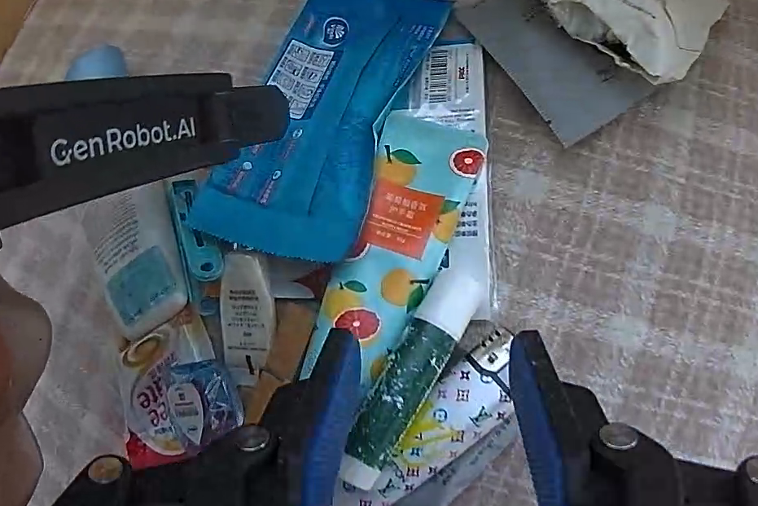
**Question:** Seen from in front of a backlit sign showing this photo, does the grey card located at (x=578, y=90) appear to the right or left of the white cap located at (x=456, y=292)?
**Answer:** right

**Question:** To push the white cap located at (x=456, y=292) closer to the grey card located at (x=578, y=90), which way in the camera image should the gripper shove it, right or left?
**Answer:** right

**Question:** Working up from the photo's lower edge, would the white cap located at (x=456, y=292) be met later than the fruit-print pouch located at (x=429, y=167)?
**Answer:** no

